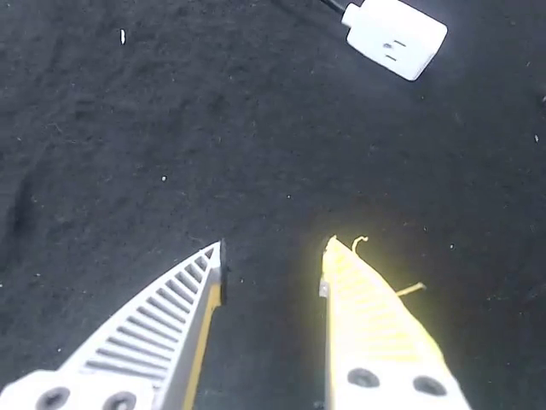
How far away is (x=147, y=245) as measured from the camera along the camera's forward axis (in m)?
0.179

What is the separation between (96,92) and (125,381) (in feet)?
0.566

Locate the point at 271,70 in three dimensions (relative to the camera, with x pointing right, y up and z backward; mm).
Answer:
(5, 74, -224)

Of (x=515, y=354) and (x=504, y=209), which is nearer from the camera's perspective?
(x=515, y=354)

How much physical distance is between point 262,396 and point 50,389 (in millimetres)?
111

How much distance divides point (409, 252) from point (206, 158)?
11.2 cm

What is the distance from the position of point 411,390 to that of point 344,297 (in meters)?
0.031

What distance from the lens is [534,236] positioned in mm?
206

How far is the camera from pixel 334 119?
21.7cm

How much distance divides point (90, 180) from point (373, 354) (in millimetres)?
155

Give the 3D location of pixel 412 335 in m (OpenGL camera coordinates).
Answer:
(0.033, -0.030, -0.085)

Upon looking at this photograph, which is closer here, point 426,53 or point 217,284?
point 217,284

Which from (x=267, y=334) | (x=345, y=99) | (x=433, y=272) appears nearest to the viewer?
(x=267, y=334)

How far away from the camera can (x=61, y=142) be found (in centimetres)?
19.2

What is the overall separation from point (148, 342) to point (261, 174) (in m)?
0.124

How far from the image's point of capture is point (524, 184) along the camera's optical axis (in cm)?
21.7

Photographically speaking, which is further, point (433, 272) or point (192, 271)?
point (433, 272)

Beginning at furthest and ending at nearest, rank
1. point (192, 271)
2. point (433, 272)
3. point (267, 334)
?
point (433, 272) → point (267, 334) → point (192, 271)

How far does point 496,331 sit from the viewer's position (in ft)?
0.606

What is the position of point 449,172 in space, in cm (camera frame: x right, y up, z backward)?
(10.2, 1.5, -21.4)

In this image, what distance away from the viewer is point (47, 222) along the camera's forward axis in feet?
0.583

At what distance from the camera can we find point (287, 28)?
237mm

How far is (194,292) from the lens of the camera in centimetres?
10.7
